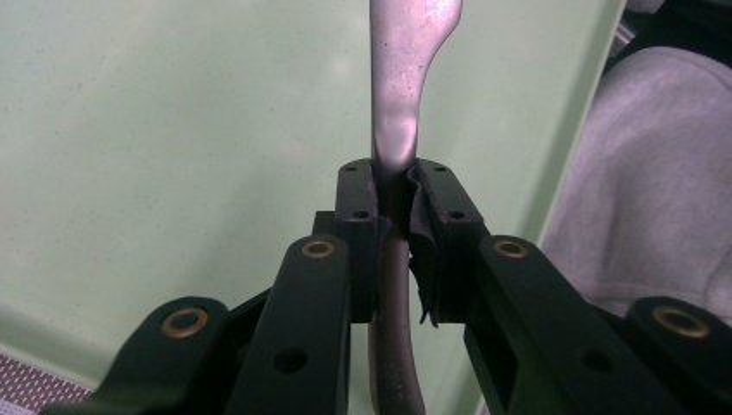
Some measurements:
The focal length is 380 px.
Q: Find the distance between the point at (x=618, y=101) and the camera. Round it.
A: It's about 25 centimetres away.
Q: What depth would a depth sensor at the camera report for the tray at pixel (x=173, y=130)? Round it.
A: Approximately 15 centimetres.
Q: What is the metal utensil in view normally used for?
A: Cutting or spreading food
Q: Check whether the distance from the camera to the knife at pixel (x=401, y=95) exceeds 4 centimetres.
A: yes
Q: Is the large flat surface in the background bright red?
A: No, it is pale green.
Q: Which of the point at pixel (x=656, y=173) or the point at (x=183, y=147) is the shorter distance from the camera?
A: The point at (x=183, y=147), by the look of it.
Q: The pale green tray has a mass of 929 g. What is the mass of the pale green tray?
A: 929 g
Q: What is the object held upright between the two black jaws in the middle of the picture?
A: A table knife
